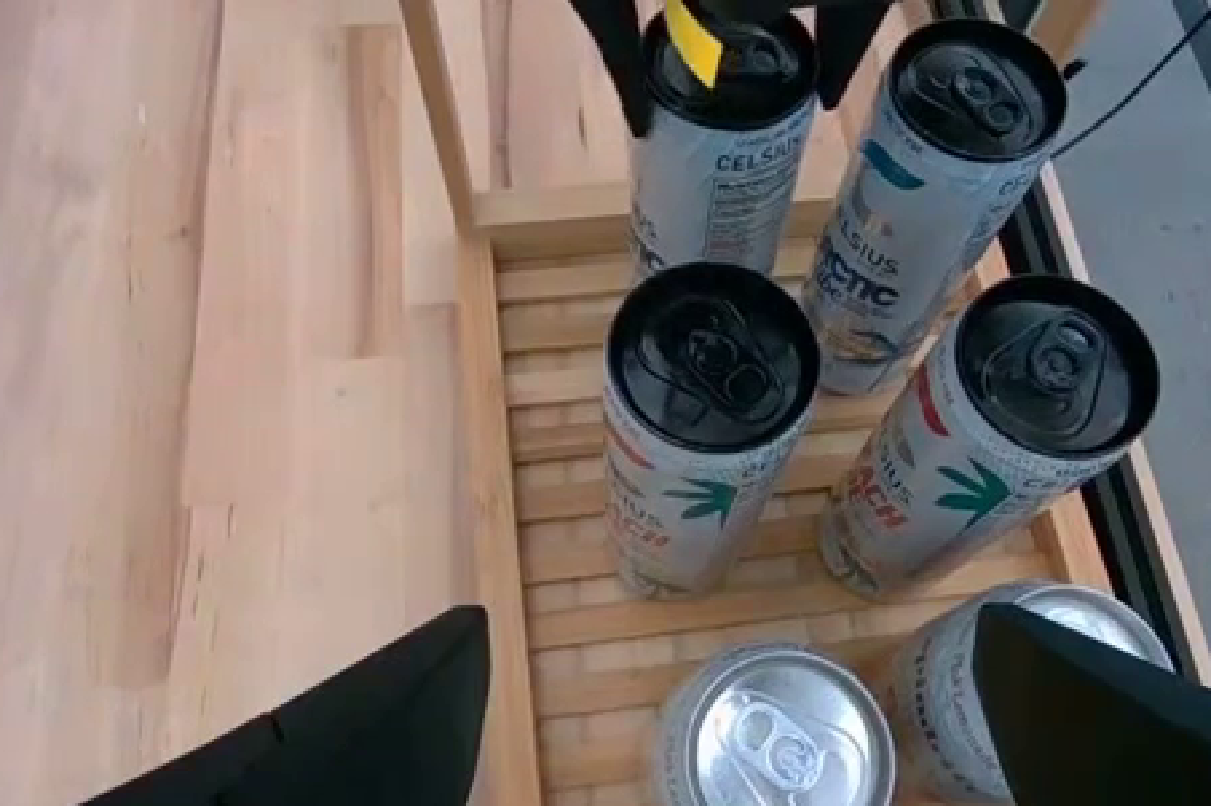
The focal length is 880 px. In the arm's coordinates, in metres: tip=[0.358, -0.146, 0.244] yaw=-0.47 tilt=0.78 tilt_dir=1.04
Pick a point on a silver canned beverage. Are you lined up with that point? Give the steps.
Silver canned beverage: pixel (716, 156)
Spot straight below the gripper: (668, 761)
Offset right in the image ≈ 0.011 m
Offset up in the image ≈ 0.160 m
Image right, in the arm's axes = (cos(yaw), sin(yaw)) = (cos(-0.47), sin(-0.47)) = (0.892, -0.453)
Image up, in the arm's axes = (-sin(yaw), cos(yaw)) = (0.453, 0.892)
Move = offset right × image right + offset up × image up = 0.011 × (0.892, -0.453) + 0.160 × (0.453, 0.892) = (0.082, 0.138) m
Target = tip + move = (0.358, -0.146) + (0.082, 0.138) = (0.440, -0.008) m
Length of the move = √(0.082² + 0.138²) = 0.161 m
Lined up (within 0.02 m)? 0.161 ≥ 0.02, so no
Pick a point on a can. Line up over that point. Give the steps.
Can: pixel (968, 116)
Spot straight below the gripper: (668, 761)
Offset right in the image ≈ 0.087 m
Offset up in the image ≈ 0.180 m
Image right, in the arm's axes = (cos(yaw), sin(yaw)) = (cos(-0.47), sin(-0.47)) = (0.892, -0.453)
Image up, in the arm's axes = (-sin(yaw), cos(yaw)) = (0.453, 0.892)
Move = offset right × image right + offset up × image up = 0.087 × (0.892, -0.453) + 0.180 × (0.453, 0.892) = (0.159, 0.121) m
Target = tip + move = (0.358, -0.146) + (0.159, 0.121) = (0.517, -0.025) m
Length of the move = √(0.159² + 0.121²) = 0.200 m
Lined up already (within 0.02 m)? 0.200 ≥ 0.02, so no
